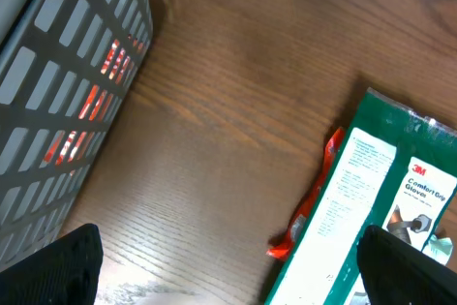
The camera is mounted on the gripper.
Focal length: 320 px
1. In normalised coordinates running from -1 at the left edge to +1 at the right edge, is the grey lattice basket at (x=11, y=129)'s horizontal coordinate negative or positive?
negative
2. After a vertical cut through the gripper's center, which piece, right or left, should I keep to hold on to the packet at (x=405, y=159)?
right
